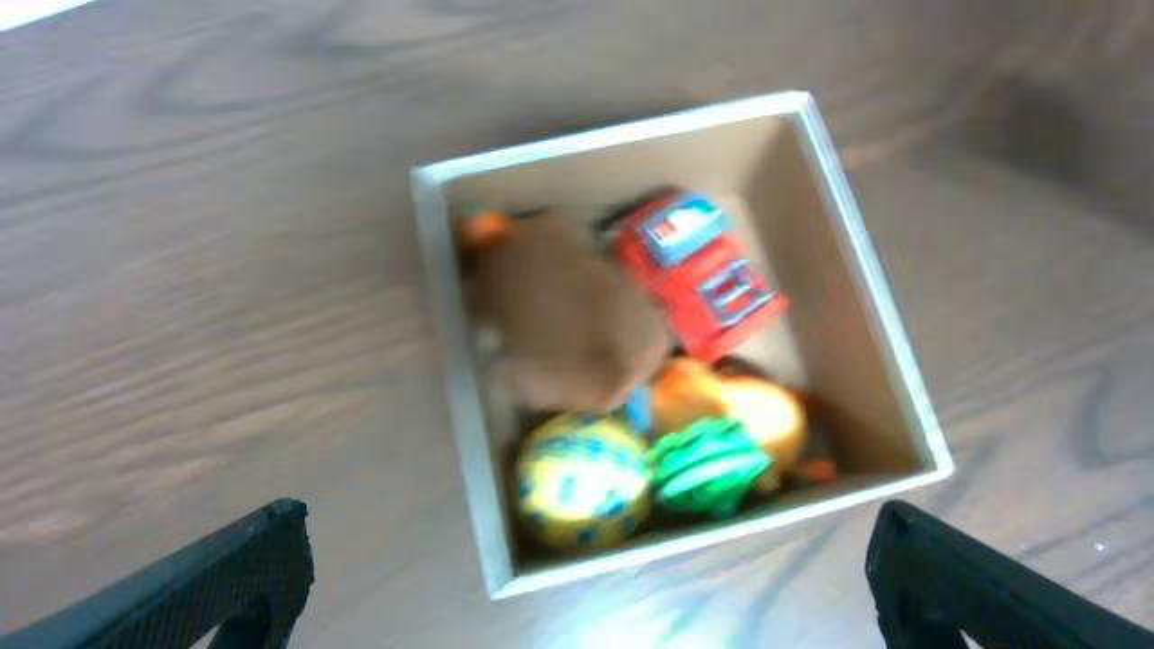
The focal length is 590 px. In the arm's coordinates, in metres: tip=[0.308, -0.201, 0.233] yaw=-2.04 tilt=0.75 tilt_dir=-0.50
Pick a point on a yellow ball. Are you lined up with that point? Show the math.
Yellow ball: at (581, 478)
Where the gripper would land if lowered straight down: (568, 514)
Offset right in the picture ≈ 0.006 m
Offset up in the picture ≈ 0.015 m
Picture right, in the arm's axes = (cos(yaw), sin(yaw)) = (cos(-2.04), sin(-2.04)) = (-0.452, -0.892)
Picture up, in the arm's axes = (-sin(yaw), cos(yaw)) = (0.892, -0.452)
Move = offset right * picture right + offset up * picture up = 0.006 * (-0.452, -0.892) + 0.015 * (0.892, -0.452) = (0.011, -0.012) m
Goal = tip + move = (0.308, -0.201) + (0.011, -0.012) = (0.319, -0.213) m
Distance to move = sqrt(0.011^2 + (-0.012)^2) = 0.016 m
Lined up (within 0.02 m)? 0.016 < 0.02, so yes
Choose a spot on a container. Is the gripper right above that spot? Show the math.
Container: at (866, 309)
Where the gripper would land if lowered straight down: (568, 514)
Offset right in the picture ≈ 0.130 m
Offset up in the picture ≈ 0.088 m
Picture right, in the arm's axes = (cos(yaw), sin(yaw)) = (cos(-2.04), sin(-2.04)) = (-0.452, -0.892)
Picture up, in the arm's axes = (-sin(yaw), cos(yaw)) = (0.892, -0.452)
Move = offset right * picture right + offset up * picture up = 0.130 * (-0.452, -0.892) + 0.088 * (0.892, -0.452) = (0.020, -0.156) m
Goal = tip + move = (0.308, -0.201) + (0.020, -0.156) = (0.328, -0.357) m
Distance to move = sqrt(0.020^2 + (-0.156)^2) = 0.157 m
Lined up (within 0.02 m)? 0.157 >= 0.02, so no
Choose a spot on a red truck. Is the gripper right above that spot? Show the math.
Red truck: at (702, 271)
Where the gripper would land if lowered straight down: (568, 514)
Offset right in the picture ≈ 0.066 m
Offset up in the picture ≈ 0.116 m
Picture right, in the arm's axes = (cos(yaw), sin(yaw)) = (cos(-2.04), sin(-2.04)) = (-0.452, -0.892)
Picture up, in the arm's axes = (-sin(yaw), cos(yaw)) = (0.892, -0.452)
Move = offset right * picture right + offset up * picture up = 0.066 * (-0.452, -0.892) + 0.116 * (0.892, -0.452) = (0.074, -0.111) m
Goal = tip + move = (0.308, -0.201) + (0.074, -0.111) = (0.382, -0.312) m
Distance to move = sqrt(0.074^2 + (-0.111)^2) = 0.133 m
Lined up (within 0.02 m)? 0.133 >= 0.02, so no
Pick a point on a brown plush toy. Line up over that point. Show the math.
Brown plush toy: at (568, 316)
Where the gripper would land if lowered straight down: (568, 514)
Offset right in the picture ≈ 0.000 m
Offset up in the picture ≈ 0.085 m
Picture right, in the arm's axes = (cos(yaw), sin(yaw)) = (cos(-2.04), sin(-2.04)) = (-0.452, -0.892)
Picture up, in the arm's axes = (-sin(yaw), cos(yaw)) = (0.892, -0.452)
Move = offset right * picture right + offset up * picture up = 0.000 * (-0.452, -0.892) + 0.085 * (0.892, -0.452) = (0.076, -0.038) m
Goal = tip + move = (0.308, -0.201) + (0.076, -0.038) = (0.384, -0.239) m
Distance to move = sqrt(0.076^2 + (-0.038)^2) = 0.085 m
Already lined up (within 0.02 m)? 0.085 >= 0.02, so no
